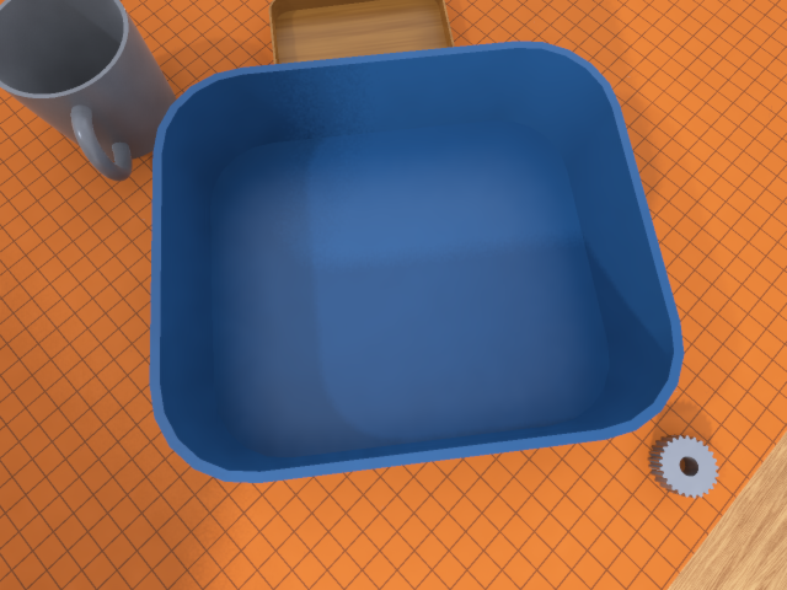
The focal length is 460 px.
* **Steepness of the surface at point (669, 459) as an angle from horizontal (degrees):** 1
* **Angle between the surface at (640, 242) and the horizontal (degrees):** 90
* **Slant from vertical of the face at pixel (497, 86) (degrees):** 0
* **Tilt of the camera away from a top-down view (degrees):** 14
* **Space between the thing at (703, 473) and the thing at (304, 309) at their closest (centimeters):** 3.7
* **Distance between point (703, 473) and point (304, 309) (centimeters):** 25.3
